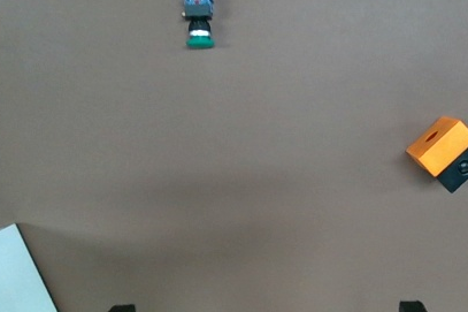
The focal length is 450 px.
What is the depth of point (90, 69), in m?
0.629
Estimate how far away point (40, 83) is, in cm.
63.2
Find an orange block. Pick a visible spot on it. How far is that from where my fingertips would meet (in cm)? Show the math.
Where the fingertips would meet: pixel (268, 310), depth ≈ 16.4 cm
Orange block: pixel (447, 137), depth ≈ 56.2 cm
Ahead = object depth - fingertip depth = 56.2 - 16.4 = 39.8 cm
Right of the fingertips ≈ 20.0 cm
Down from the fingertips ≈ -7.3 cm
Total distance = sqrt(ahead^2 + right^2 + down^2) = sqrt(39.8^2 + 20.0^2 + (-7.3)^2) = 45.1 cm
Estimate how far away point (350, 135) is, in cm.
64.0
